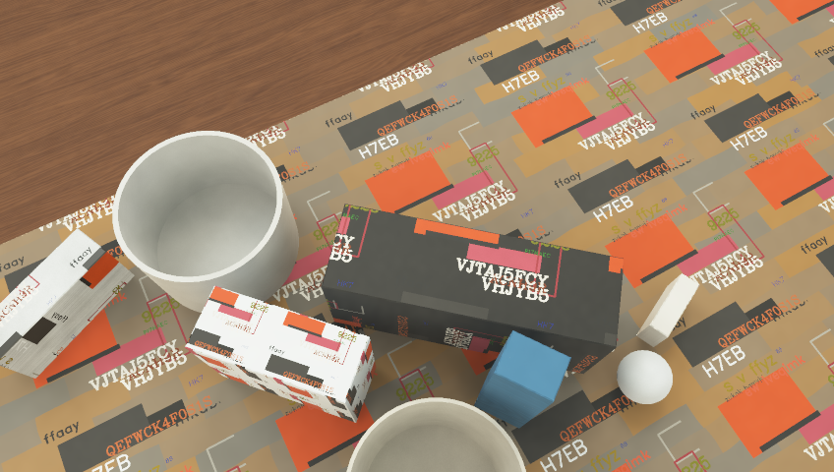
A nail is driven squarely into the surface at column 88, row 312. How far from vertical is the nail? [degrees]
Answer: 90
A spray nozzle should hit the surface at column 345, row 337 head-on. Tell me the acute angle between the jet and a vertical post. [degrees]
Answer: 0
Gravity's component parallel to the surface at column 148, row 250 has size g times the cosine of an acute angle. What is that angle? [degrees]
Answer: 1
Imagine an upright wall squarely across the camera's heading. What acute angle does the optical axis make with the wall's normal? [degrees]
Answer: 67
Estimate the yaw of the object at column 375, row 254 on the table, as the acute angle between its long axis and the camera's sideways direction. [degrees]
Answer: 12
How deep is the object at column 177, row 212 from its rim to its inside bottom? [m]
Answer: 0.08
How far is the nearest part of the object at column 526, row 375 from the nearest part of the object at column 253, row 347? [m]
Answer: 0.08
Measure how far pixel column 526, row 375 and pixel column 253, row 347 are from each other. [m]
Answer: 0.18
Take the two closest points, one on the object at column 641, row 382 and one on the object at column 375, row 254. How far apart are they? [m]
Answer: 0.02
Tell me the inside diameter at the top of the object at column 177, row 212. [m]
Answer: 0.12
